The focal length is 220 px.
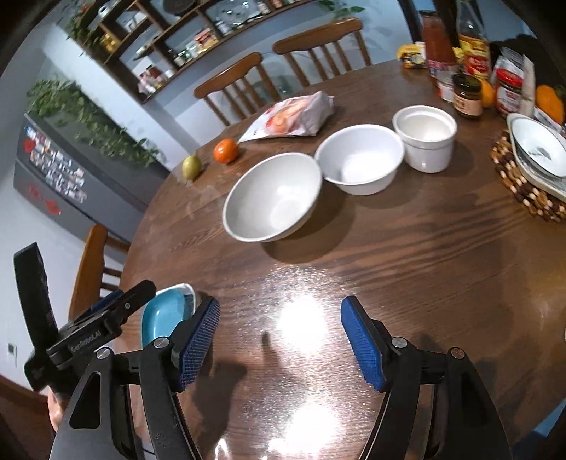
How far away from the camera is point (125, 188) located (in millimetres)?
1088

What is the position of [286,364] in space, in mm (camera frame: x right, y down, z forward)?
(5, 135, 214)

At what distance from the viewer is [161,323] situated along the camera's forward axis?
1.062 feet

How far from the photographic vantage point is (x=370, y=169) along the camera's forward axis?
278 mm

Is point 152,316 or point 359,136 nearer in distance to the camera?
point 359,136

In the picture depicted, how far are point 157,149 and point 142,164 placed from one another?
0.503 feet

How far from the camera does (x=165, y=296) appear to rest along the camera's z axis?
328mm

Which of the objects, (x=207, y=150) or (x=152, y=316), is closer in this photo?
(x=152, y=316)

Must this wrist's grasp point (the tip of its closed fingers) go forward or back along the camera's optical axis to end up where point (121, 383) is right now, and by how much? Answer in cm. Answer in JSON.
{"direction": "back", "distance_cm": 7.0}

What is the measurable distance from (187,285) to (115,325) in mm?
197

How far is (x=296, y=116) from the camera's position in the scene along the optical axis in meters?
0.346

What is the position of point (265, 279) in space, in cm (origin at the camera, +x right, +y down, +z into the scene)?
(-2.1, 4.8, 28.3)

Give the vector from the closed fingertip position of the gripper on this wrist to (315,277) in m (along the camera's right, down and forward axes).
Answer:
(0.039, 0.005, 0.121)

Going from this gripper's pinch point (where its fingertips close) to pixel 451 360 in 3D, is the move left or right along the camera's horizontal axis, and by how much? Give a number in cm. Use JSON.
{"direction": "right", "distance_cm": 7.0}

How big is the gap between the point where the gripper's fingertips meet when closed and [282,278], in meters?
0.142

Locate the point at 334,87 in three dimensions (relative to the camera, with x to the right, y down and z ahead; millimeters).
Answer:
(141, -408, 458)

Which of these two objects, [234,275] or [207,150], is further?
[207,150]

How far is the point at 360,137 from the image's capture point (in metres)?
0.274

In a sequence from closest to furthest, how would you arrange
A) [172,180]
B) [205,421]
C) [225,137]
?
1. [205,421]
2. [225,137]
3. [172,180]

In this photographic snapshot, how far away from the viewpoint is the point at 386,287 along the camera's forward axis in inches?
8.03

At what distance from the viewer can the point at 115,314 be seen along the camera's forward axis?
0.121 m

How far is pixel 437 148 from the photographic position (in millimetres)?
186

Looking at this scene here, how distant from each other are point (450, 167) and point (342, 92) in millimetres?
348

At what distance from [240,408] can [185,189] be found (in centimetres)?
53.7

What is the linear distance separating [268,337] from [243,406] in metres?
0.097

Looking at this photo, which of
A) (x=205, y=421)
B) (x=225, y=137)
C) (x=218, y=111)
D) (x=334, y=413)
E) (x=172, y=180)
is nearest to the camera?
(x=334, y=413)

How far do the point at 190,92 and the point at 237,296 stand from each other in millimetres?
1455
